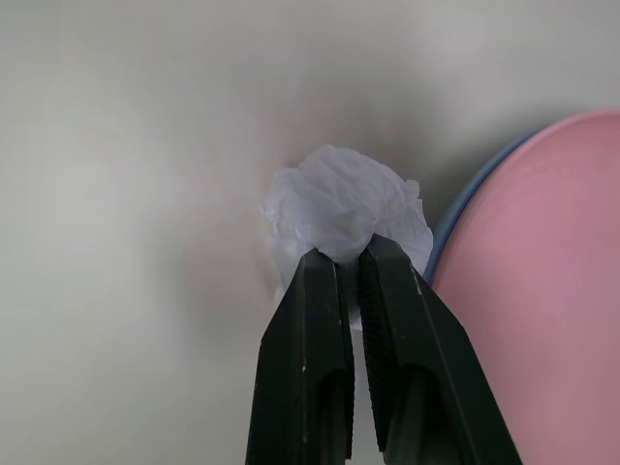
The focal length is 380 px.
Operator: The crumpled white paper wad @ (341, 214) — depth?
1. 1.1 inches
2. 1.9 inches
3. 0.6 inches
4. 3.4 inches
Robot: 4
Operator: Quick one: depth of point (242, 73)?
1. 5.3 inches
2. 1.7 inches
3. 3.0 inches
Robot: 1
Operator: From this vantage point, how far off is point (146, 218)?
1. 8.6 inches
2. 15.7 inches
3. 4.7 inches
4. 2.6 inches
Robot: 3
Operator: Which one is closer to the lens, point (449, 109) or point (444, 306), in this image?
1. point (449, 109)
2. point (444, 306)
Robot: 2
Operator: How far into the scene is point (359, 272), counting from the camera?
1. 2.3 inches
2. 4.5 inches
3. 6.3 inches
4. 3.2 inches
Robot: 4
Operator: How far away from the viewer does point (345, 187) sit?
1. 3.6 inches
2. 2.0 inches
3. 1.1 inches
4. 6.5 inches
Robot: 1
